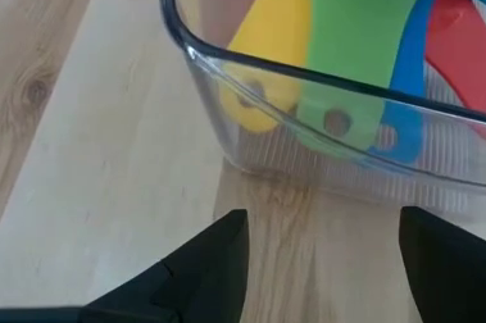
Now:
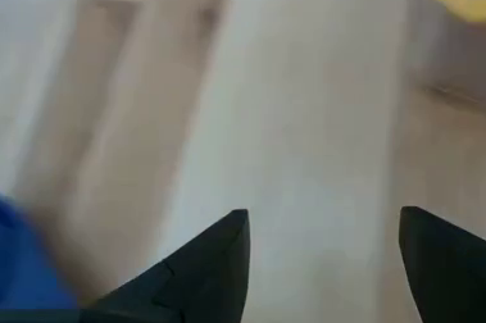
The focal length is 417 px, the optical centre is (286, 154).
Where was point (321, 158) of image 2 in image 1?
[140, 238]
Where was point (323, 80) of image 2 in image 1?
[149, 159]
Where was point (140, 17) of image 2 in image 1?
out of view
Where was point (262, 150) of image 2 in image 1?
[79, 231]
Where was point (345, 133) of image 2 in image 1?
[166, 213]
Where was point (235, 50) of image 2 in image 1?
[61, 126]
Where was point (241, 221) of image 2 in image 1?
on the gripper
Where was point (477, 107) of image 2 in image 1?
[289, 187]
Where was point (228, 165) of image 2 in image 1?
[41, 247]
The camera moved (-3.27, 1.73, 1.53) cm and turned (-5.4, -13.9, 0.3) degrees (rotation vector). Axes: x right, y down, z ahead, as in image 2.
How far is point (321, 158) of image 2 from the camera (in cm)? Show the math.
In image 1: (140, 238)
Lens distortion: small
Corrected for the turn = (140, 238) rotated by (5.4, 13.9, -0.3) degrees = (248, 195)
Shift in x = 248 - 321 = -73 px
Pixels from centre = 248 - 286 = -38 px
Depth = (focal length · move right - pixels from centre · move ahead) / shift = (417 · (-3.27) - (-38) · 1.53) / (-73) = (-1363.59 - (-58.14)) / (-73) = -1305.45 / (-73) = 17.9 cm
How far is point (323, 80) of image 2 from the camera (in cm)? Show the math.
In image 1: (149, 159)
Lens distortion: small
Corrected for the turn = (149, 159) rotated by (5.4, 13.9, -0.3) degrees = (254, 121)
Shift in x = 254 - 323 = -69 px
Pixels from centre = 254 - 286 = -32 px
Depth = (focal length · move right - pixels from centre · move ahead) / shift = (417 · (-3.27) - (-32) · 1.53) / (-69) = (-1363.59 - (-48.96)) / (-69) = -1314.63 / (-69) = 19.1 cm
